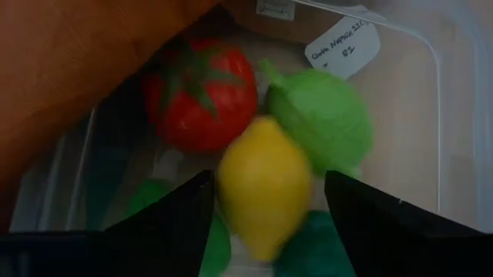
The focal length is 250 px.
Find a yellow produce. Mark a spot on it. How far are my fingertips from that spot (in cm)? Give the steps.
Where the fingertips would meet: at (271, 184), depth ≈ 11.0 cm
Yellow produce: at (264, 174), depth ≈ 10.8 cm
Ahead = object depth - fingertip depth = 10.8 - 11.0 = -0.2 cm
Right of the fingertips ≈ -0.3 cm
Down from the fingertips ≈ -0.5 cm
Distance = √(ahead² + right² + down²) = √((-0.2)² + (-0.3)² + (-0.5)²) = 0.6 cm
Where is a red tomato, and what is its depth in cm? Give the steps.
Pixel: (199, 131)
Edges: (157, 129), (250, 67)
Size in the image = √((250 - 157)² + (129 - 67)²) = 112 px
Actual size ≈ 5.1 cm
Depth = focal length × actual size / size in the image = 250 × 5.1 / 112 = 11.4 cm
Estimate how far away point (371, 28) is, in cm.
16.8
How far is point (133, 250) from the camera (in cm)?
4.6
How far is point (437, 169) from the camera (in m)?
0.183
